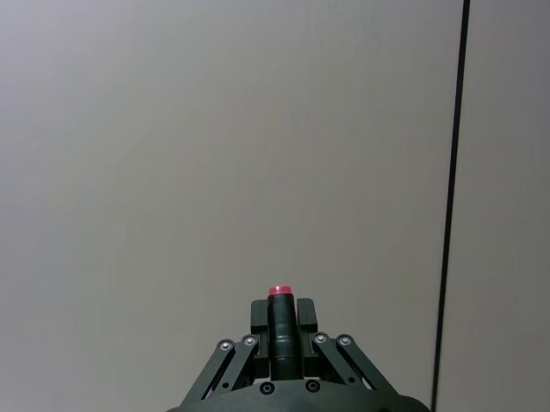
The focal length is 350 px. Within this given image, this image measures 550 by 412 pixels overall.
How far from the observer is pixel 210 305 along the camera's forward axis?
0.345m

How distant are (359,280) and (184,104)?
22.4 centimetres

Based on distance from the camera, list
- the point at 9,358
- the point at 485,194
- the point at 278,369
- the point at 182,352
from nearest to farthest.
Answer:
the point at 278,369
the point at 485,194
the point at 182,352
the point at 9,358

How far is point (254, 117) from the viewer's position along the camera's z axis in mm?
301

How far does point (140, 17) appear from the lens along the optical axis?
1.072ft

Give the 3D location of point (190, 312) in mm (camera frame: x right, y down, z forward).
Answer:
(-87, 110, 355)

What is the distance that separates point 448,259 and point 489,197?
0.177 ft

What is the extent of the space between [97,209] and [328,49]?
11.52 inches

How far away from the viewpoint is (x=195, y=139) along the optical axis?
326mm

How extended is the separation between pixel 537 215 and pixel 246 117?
0.762 ft

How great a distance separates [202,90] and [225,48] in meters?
0.042

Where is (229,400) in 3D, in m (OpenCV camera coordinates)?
(-0.012, 0.052, 0.092)

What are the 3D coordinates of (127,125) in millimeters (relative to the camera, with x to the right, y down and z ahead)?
(-151, -82, 351)

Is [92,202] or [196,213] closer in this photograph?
[196,213]

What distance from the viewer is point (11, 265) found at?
0.440 m

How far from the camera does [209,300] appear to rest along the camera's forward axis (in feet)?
1.130

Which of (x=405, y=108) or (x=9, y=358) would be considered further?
(x=9, y=358)

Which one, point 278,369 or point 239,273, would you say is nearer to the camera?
point 278,369

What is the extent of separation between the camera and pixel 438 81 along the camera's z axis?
246 mm

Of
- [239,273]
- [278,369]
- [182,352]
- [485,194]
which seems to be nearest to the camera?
[278,369]

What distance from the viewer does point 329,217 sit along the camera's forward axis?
0.289m

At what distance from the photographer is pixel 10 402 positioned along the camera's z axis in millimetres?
476

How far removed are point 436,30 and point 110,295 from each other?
1.334ft
